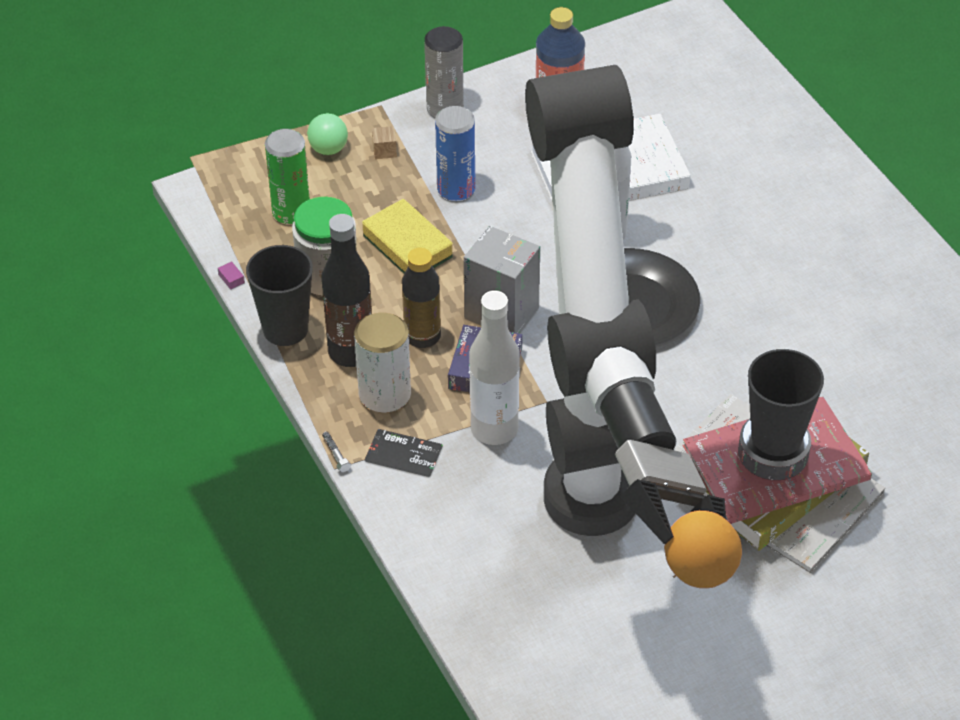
Q: Say the depth of the bottle at [421, 299]. Answer in m.
A: 2.76 m.
Q: the depth at the block at [231, 275] in m?
A: 2.90 m.
Q: Please report the distance between the lens and the can at [286, 173]. Answer in m.
A: 2.90 m.
Q: What is the distance between the camera and the point at [819, 561] in m?
A: 2.60 m.
Q: How far back from the lens is the cup at [782, 399] in m?
A: 2.62 m.
Q: What's the range from the camera to the point at [689, 538] in m?
A: 2.15 m.
Q: Give me the depth of the point at [321, 122]. Answer in m.
A: 3.03 m.
Q: For this image, determine the depth of the point at [289, 398]. Answer in m.
A: 2.78 m.
